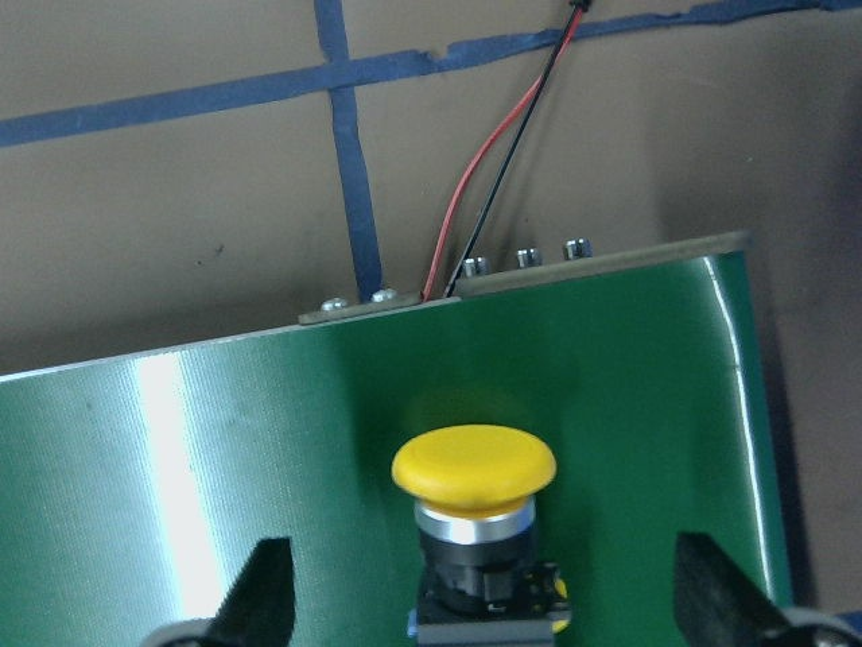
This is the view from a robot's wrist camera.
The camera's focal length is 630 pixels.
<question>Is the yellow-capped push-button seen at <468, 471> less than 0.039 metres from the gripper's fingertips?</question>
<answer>yes</answer>
